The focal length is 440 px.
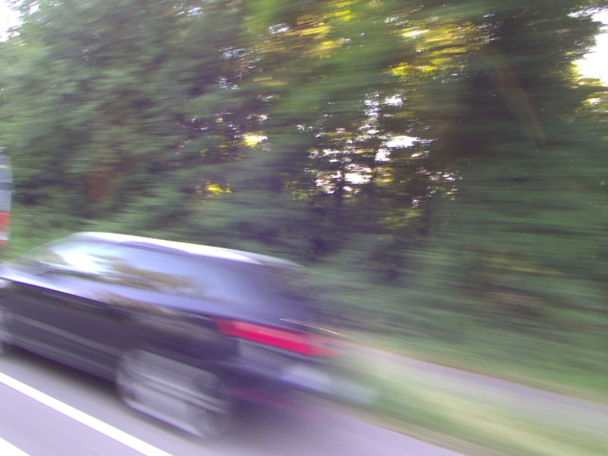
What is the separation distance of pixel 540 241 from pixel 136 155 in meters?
12.2

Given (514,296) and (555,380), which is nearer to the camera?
(555,380)

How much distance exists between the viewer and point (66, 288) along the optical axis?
387 cm

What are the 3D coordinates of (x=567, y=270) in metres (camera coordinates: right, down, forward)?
(5.28, 0.85, 9.39)

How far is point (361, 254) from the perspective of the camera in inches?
455

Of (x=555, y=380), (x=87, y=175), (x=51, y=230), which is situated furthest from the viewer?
(x=51, y=230)

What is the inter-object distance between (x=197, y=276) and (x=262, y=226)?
8.56 meters

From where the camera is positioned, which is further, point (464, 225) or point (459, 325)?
point (464, 225)

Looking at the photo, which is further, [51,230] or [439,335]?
[51,230]

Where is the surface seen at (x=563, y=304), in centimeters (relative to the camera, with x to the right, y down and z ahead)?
(499, 144, 898)

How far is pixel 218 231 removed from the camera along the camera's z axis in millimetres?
12297

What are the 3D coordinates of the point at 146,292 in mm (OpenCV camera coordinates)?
(-1333, 521, 3543)

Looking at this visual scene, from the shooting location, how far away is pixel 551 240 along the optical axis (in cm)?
878

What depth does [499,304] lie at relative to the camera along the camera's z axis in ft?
31.2

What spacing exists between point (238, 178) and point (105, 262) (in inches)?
393

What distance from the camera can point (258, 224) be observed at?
12101 mm

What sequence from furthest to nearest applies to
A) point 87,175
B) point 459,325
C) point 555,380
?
point 87,175
point 459,325
point 555,380

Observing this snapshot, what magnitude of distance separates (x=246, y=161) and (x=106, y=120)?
17.1ft

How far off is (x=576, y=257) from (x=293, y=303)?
305 inches

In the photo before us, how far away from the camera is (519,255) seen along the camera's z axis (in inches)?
356

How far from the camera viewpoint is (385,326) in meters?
8.89

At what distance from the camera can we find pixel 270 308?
3311 millimetres

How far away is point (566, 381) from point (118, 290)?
7.20 meters
